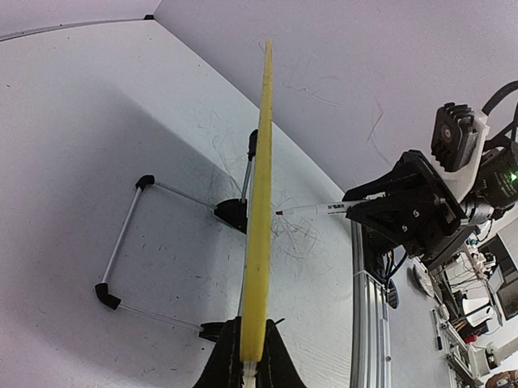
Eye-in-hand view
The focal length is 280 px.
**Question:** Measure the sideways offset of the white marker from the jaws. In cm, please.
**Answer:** 6.9 cm right

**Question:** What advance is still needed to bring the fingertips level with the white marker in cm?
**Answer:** 13.0 cm

